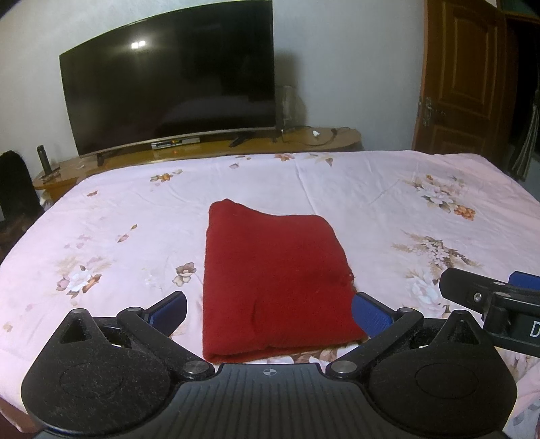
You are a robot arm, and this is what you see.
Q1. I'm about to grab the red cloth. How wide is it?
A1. The red cloth: about 8.7 in.

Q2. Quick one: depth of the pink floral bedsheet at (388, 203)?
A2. The depth is 23.4 in.

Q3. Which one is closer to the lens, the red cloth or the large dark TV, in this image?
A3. The red cloth is in front.

